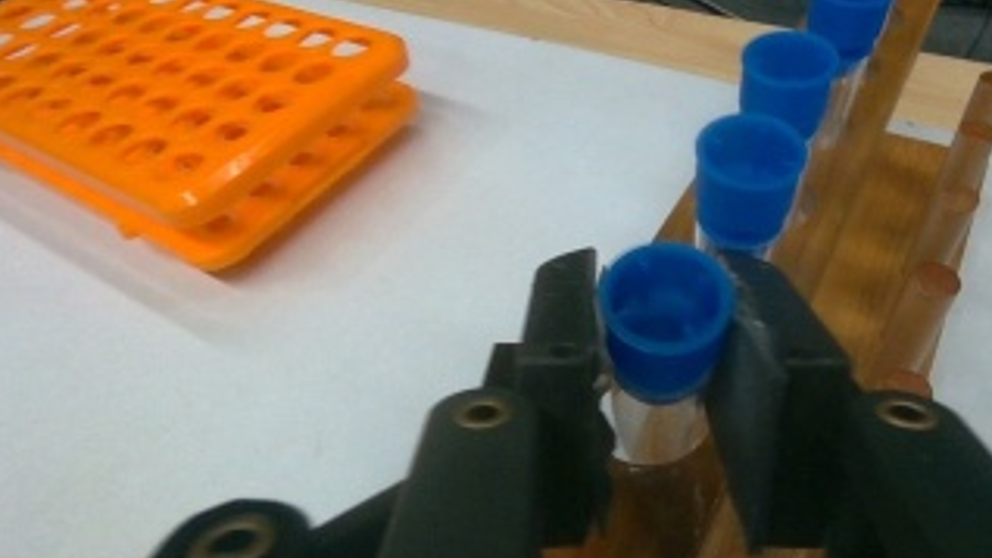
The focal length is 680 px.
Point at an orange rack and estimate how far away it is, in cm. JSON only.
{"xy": [179, 98], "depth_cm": 27.7}
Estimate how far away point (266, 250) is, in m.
0.280
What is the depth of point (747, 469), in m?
0.080
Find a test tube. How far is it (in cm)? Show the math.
Location: (666, 285)
Opposite edges: (666, 244), (666, 462)
Span in pixels = 462 - 244 = 218 px
Real span ≈ 3.0 cm
Distance from the camera = focal length · real span / span in pixels = 680 · 3.0 / 218 = 9.4 cm
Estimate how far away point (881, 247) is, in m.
0.231
